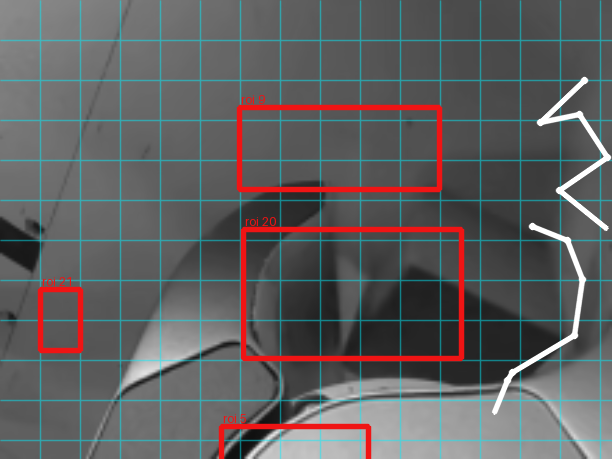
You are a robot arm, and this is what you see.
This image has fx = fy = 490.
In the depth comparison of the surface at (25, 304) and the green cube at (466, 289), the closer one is the green cube at (466, 289).
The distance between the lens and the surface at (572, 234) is 13 centimeters.
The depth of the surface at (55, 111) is 16 centimeters.
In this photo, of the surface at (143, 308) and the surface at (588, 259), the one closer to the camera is the surface at (588, 259).
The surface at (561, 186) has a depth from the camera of 12 centimeters.
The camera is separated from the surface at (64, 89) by 15 centimeters.
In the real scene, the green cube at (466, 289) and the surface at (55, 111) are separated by 14 centimeters, point to point.
